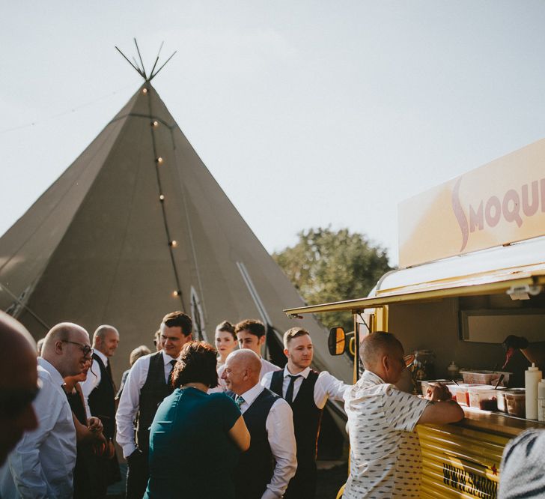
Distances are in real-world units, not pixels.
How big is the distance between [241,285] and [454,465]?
5564 mm

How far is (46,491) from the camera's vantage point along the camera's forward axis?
2502 millimetres

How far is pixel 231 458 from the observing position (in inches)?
92.2

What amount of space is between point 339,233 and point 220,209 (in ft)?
70.2

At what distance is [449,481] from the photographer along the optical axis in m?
2.68

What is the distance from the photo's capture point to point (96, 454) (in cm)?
308

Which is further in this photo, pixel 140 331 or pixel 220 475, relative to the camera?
pixel 140 331

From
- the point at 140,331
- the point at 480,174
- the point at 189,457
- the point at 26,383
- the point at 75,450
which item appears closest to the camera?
the point at 26,383

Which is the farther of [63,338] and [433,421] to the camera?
[63,338]

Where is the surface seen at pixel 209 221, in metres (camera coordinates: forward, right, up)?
(8.37, -1.02, 0.46)

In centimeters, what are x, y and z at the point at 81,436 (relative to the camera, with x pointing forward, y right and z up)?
(291, -108, -106)

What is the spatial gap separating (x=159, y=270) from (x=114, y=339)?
2.38 meters

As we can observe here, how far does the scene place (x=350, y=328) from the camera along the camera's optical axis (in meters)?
21.7

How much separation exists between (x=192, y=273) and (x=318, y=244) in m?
23.2

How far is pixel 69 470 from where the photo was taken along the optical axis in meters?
2.68

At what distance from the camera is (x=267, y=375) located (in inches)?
160

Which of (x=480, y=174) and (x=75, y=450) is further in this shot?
(x=480, y=174)

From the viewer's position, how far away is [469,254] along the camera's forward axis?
313 centimetres

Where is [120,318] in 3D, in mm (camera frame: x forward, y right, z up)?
(7398, -2193, -991)

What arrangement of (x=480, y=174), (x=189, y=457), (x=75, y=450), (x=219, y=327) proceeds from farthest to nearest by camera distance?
(x=219, y=327)
(x=480, y=174)
(x=75, y=450)
(x=189, y=457)

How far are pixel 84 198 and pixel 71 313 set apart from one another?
182 cm

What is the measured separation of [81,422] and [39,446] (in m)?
0.51

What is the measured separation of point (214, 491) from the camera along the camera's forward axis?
2.24m
